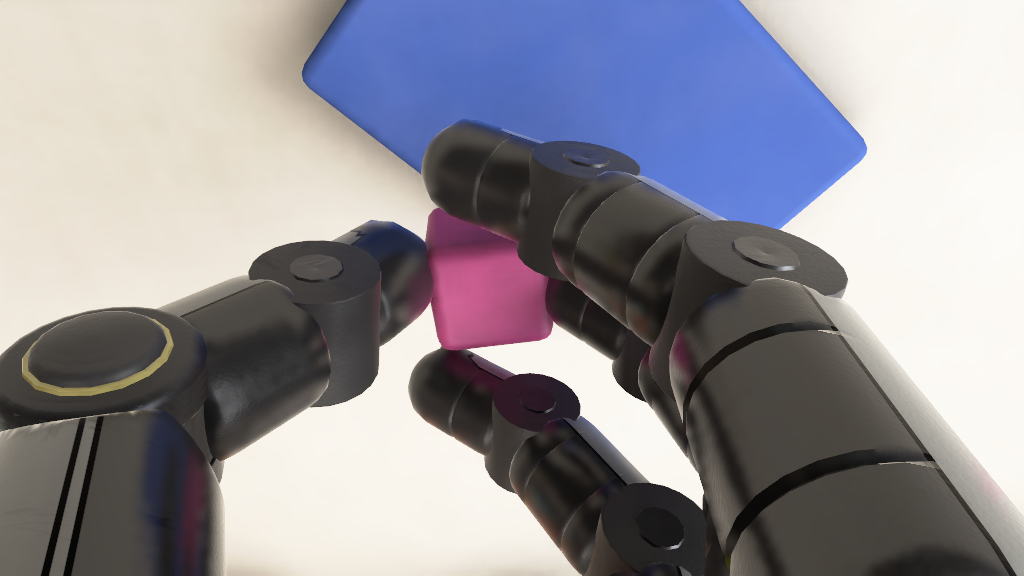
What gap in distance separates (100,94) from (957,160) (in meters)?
0.286

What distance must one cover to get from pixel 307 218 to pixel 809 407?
198mm

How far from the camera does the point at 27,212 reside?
22.7 centimetres

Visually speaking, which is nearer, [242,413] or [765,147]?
[242,413]

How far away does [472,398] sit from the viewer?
15.4 centimetres

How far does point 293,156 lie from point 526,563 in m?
0.233

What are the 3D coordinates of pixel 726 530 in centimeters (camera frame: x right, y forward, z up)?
(2.2, 6.4, -2.5)

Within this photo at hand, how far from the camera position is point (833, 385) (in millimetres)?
65

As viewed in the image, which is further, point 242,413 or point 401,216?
point 401,216

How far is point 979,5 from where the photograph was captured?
0.630 feet

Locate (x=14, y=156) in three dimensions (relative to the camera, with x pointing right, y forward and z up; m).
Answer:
(-0.169, 0.216, 0.045)

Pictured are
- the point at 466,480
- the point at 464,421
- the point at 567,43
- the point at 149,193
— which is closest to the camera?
the point at 464,421

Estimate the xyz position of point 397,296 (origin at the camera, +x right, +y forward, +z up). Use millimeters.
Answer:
(-25, 138, -2)

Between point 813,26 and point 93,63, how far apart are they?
0.225 meters

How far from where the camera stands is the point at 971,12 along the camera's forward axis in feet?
0.633

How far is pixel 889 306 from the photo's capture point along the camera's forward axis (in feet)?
0.811

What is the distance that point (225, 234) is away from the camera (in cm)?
23.1

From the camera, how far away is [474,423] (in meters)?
0.152

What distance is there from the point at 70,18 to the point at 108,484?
180 millimetres

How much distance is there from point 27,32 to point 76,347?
6.35 inches

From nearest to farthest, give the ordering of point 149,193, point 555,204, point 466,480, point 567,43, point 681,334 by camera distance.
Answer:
point 681,334 < point 555,204 < point 567,43 < point 149,193 < point 466,480

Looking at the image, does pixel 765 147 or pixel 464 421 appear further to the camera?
pixel 765 147

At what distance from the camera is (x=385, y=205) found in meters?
0.226
